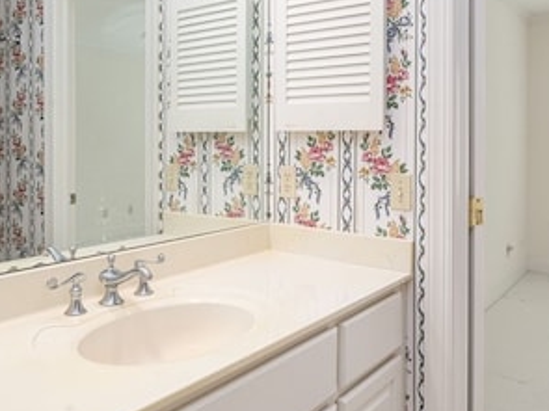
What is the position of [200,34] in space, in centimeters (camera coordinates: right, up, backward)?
(-27, 61, -184)

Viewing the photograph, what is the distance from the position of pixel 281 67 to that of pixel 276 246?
0.66 metres

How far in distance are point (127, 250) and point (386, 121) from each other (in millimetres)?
894

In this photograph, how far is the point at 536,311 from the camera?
419cm

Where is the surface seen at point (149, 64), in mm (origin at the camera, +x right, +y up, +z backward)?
(-415, 472, -1708)

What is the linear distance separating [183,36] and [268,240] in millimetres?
808

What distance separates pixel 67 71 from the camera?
4.65 ft

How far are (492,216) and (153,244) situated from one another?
337cm

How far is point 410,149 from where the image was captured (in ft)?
5.53

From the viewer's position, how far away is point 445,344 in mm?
1684

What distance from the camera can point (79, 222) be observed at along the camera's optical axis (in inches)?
58.5

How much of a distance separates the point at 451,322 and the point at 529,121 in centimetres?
414

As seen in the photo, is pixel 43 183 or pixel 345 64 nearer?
pixel 43 183

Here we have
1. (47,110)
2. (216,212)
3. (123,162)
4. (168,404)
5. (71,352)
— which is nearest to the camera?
(168,404)

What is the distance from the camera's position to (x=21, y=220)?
1.35 m

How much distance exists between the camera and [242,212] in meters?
1.99

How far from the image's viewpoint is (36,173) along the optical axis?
137cm

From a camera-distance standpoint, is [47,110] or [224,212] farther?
[224,212]

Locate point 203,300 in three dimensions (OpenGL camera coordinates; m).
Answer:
(-0.19, -0.25, -1.47)

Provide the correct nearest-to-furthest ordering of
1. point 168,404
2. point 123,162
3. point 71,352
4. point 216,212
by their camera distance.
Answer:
point 168,404, point 71,352, point 123,162, point 216,212

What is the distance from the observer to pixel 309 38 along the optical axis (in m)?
1.81

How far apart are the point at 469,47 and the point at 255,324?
1.06 metres

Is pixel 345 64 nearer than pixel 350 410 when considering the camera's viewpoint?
No
